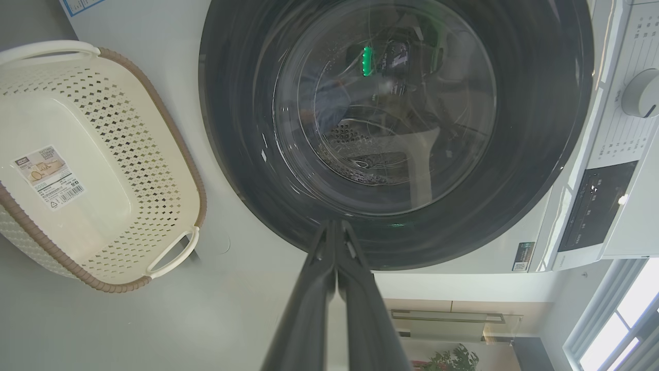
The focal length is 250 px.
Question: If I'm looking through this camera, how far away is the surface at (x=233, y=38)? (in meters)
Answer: 0.313 meters

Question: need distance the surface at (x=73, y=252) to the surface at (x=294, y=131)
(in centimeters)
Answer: 40.6 centimeters

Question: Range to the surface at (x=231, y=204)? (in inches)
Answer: 19.9 inches

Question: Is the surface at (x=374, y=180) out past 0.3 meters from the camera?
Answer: Yes

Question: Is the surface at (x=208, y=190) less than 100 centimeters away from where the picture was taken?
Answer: Yes

